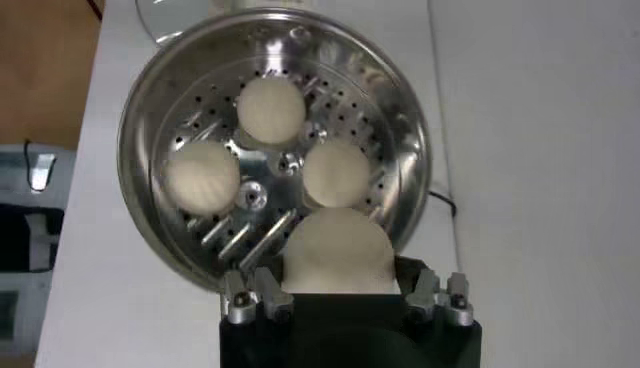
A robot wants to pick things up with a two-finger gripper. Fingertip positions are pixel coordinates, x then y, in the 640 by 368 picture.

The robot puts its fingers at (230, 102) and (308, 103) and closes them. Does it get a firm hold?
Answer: Yes

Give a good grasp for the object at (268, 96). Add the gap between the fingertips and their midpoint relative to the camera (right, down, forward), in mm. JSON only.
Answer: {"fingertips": [[231, 111], [309, 115]], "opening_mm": 90, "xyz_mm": [-61, -86, 384]}

